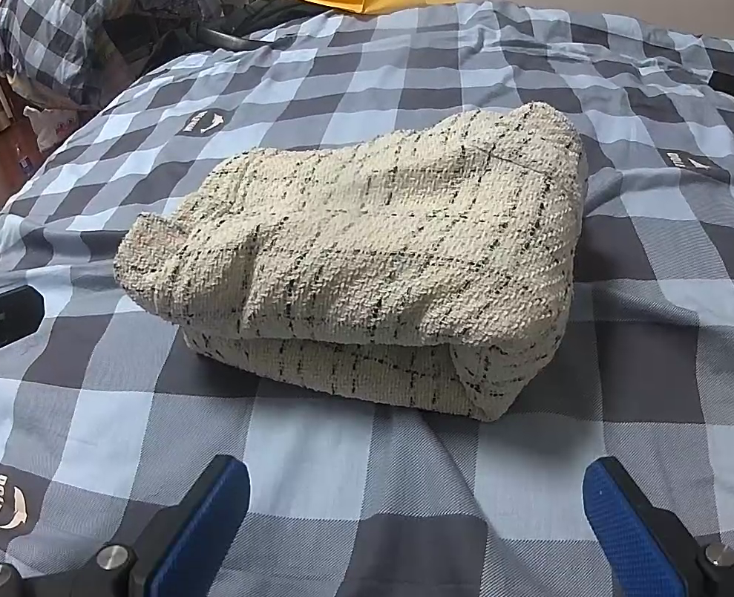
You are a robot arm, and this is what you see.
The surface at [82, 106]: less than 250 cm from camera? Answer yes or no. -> Yes.
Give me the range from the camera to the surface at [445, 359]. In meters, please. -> 0.247 m.
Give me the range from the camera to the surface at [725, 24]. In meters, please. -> 1.275 m.
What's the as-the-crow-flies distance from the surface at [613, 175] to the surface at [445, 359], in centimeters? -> 28.1 cm.
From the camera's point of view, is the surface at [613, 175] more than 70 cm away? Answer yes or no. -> No.
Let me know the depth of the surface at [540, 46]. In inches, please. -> 25.3 in.
